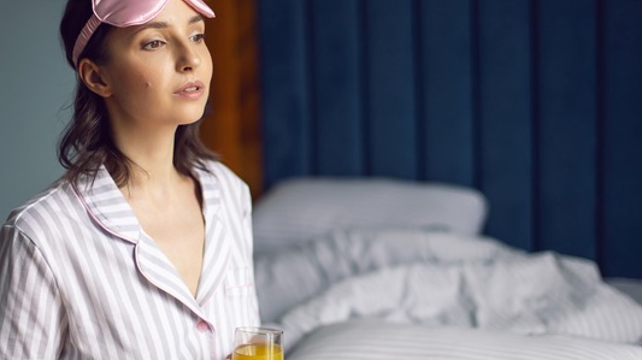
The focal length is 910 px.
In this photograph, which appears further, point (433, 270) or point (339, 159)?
point (339, 159)

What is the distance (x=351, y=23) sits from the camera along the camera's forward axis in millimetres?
2985

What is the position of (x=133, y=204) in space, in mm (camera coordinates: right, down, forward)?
(-270, 35, 1294)

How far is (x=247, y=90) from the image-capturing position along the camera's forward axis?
316 cm

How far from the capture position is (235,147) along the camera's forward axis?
317 cm

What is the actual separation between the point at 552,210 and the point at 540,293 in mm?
622

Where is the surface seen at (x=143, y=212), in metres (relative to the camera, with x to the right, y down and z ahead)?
(-0.26, 0.05, 1.30)

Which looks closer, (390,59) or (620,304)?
(620,304)

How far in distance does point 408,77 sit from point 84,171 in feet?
6.02

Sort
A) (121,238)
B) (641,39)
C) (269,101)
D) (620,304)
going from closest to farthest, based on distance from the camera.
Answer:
(121,238) → (620,304) → (641,39) → (269,101)

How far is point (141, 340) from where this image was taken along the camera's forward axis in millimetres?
1192

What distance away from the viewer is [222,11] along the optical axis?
121 inches

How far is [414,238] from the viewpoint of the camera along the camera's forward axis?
8.04 ft

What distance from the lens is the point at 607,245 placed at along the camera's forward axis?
2.72 metres

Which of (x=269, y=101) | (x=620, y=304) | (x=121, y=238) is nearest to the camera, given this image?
(x=121, y=238)

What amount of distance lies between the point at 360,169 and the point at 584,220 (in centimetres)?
74

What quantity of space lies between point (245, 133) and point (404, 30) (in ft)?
2.20

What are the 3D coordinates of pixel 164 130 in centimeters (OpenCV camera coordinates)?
(-22, -7, 129)

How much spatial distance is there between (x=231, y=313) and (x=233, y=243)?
126 mm

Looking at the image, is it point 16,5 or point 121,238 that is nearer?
point 121,238

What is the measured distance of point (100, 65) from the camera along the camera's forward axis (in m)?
1.26

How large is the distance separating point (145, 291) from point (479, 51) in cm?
188

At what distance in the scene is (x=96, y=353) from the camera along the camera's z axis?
1176 millimetres
